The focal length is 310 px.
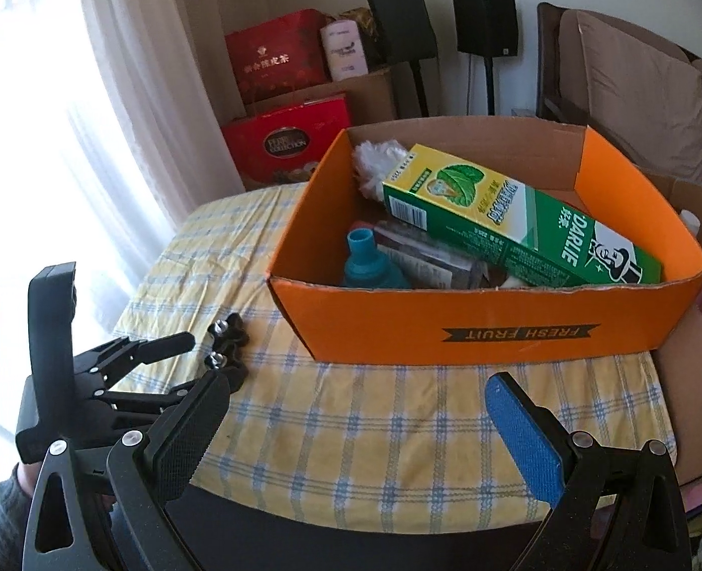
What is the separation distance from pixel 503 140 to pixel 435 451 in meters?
0.326

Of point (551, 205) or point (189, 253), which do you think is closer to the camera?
point (551, 205)

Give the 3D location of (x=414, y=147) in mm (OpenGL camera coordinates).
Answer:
(53, 116, -241)

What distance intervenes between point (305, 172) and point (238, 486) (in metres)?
0.698

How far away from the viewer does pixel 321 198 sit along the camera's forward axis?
25.3 centimetres

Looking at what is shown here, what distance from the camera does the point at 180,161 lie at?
0.510m

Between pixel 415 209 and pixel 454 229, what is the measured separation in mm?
35

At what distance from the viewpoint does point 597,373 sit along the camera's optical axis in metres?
0.167

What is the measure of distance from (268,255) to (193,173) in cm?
36.2

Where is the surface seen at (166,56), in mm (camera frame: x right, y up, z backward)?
(-359, 438, -393)

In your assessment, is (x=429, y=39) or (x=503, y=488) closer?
(x=503, y=488)

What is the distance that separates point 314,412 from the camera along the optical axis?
0.675 feet

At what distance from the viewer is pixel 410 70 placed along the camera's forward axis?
772 mm

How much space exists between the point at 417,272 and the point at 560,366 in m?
0.134

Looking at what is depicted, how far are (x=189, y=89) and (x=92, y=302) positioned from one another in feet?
1.524

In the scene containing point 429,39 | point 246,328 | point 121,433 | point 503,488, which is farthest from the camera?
point 429,39

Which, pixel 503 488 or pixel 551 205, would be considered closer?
pixel 503 488

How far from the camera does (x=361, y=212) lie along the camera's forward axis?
34.8 centimetres

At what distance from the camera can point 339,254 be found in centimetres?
28.0

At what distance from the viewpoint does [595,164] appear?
24.4cm

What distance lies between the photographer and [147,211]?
480 mm

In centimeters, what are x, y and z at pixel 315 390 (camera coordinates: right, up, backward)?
(-2.6, -7.7, -21.8)

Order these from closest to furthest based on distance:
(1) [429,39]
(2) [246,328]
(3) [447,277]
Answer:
1. (3) [447,277]
2. (2) [246,328]
3. (1) [429,39]
